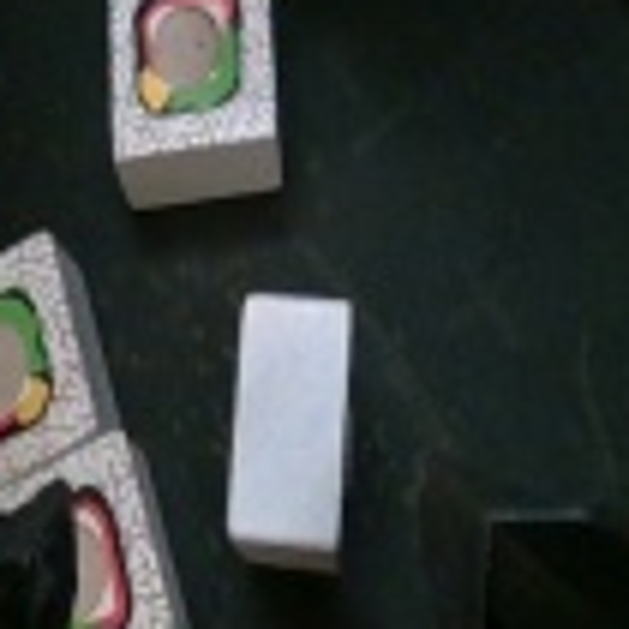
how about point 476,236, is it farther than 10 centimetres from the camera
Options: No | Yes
Yes
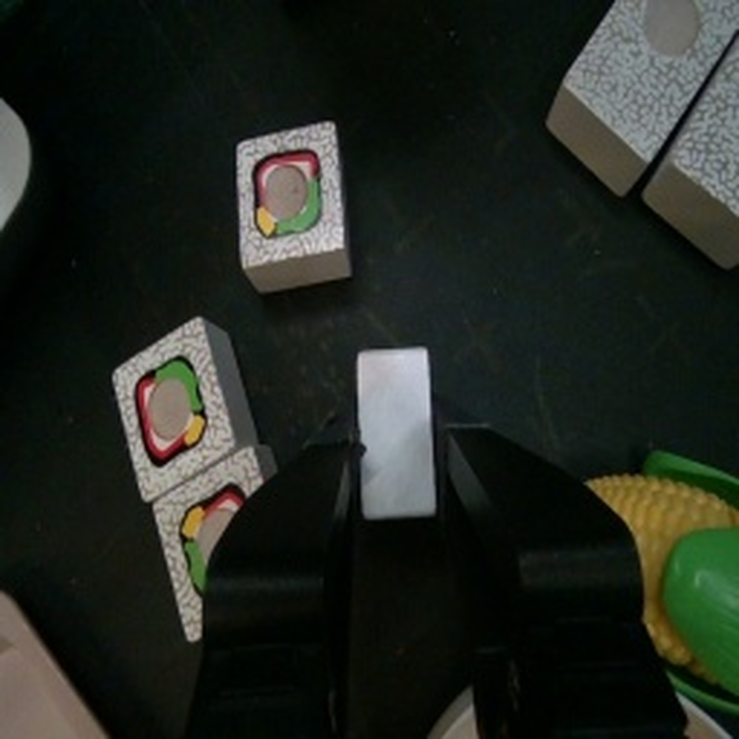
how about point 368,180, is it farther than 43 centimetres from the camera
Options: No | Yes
No
